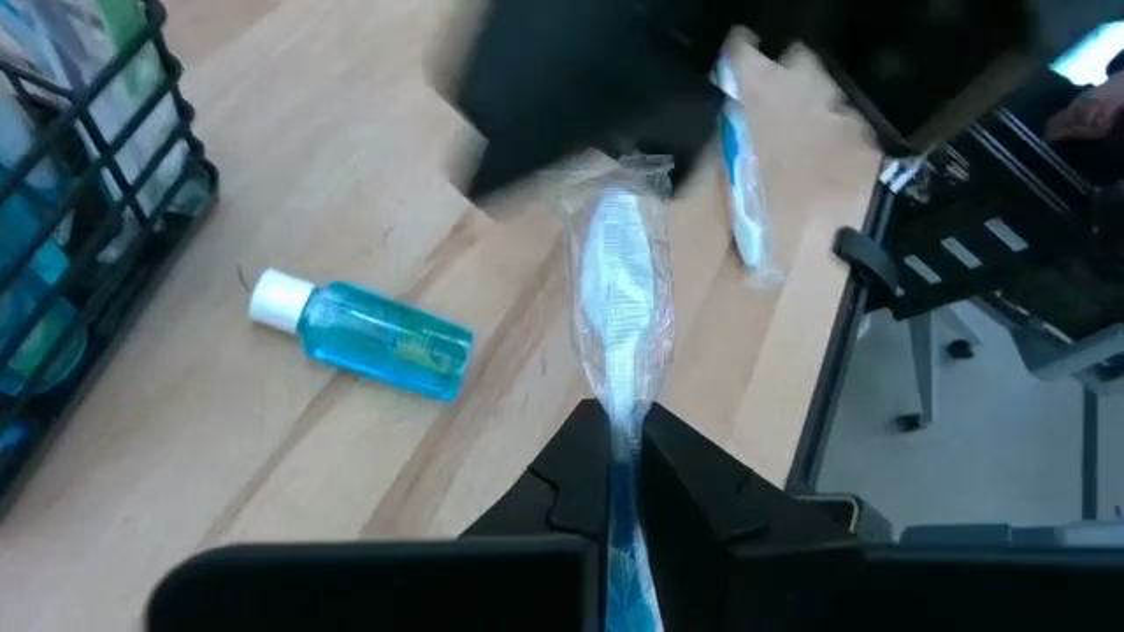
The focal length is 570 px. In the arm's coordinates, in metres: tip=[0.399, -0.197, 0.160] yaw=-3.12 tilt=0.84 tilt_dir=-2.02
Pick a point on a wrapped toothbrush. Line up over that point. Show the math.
Wrapped toothbrush: pixel (619, 334)
Spot straight below the gripper: (423, 489)
Offset right in the image: about -0.004 m
Offset up in the image: about 0.014 m
Image right, in the arm's axes = (cos(yaw), sin(yaw)) = (cos(-3.12), sin(-3.12)) = (-1.000, -0.022)
Image up, in the arm's axes = (-sin(yaw), cos(yaw)) = (0.022, -1.000)
Move = offset right * image right + offset up * image up = -0.004 * (-1.000, -0.022) + 0.014 * (0.022, -1.000) = (0.004, -0.014) m
New position = tip + move = (0.399, -0.197) + (0.004, -0.014) = (0.403, -0.211) m
Distance to move = sqrt(0.004^2 + (-0.014)^2) = 0.015 m
Lined up already (within 0.02 m)? 0.015 < 0.02, so yes
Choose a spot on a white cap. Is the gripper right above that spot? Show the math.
White cap: pixel (281, 301)
Spot straight below the gripper: (423, 489)
Offset right in the image: about -0.067 m
Offset up in the image: about 0.067 m
Image right, in the arm's axes = (cos(yaw), sin(yaw)) = (cos(-3.12), sin(-3.12)) = (-1.000, -0.022)
Image up, in the arm's axes = (-sin(yaw), cos(yaw)) = (0.022, -1.000)
Move = offset right * image right + offset up * image up = -0.067 * (-1.000, -0.022) + 0.067 * (0.022, -1.000) = (0.068, -0.066) m
New position = tip + move = (0.399, -0.197) + (0.068, -0.066) = (0.467, -0.263) m
Distance to move = sqrt(0.068^2 + (-0.066)^2) = 0.095 m
Lined up (within 0.02 m)? 0.095 >= 0.02, so no
